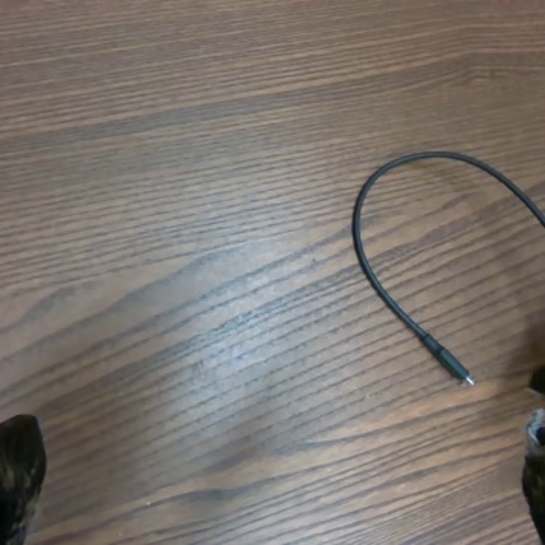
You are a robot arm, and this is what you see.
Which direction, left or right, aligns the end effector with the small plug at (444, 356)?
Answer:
Right
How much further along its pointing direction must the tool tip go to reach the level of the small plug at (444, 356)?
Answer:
Approx. 185 mm
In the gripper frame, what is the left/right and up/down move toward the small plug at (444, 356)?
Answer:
96 mm to the right and 111 mm down
